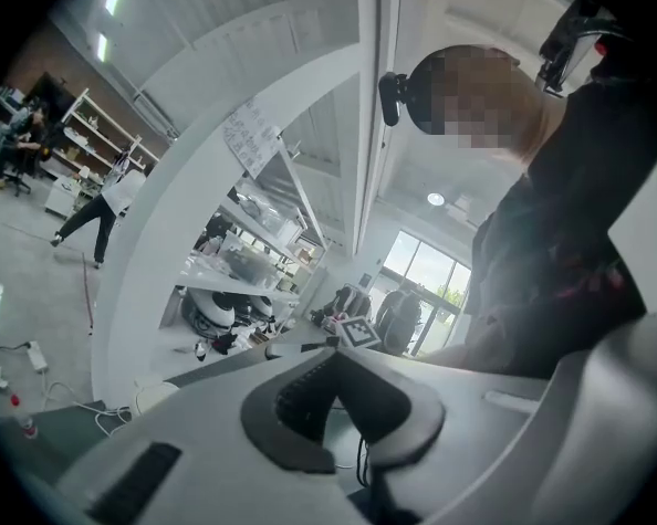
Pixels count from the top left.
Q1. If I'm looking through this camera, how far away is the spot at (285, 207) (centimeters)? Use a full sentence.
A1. From where the picture was taken, the spot at (285, 207) is about 130 centimeters away.

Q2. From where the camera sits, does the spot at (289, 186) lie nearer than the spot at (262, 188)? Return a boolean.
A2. True

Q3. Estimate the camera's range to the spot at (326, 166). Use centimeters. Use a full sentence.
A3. The camera sees the spot at (326, 166) at a depth of 248 centimeters.

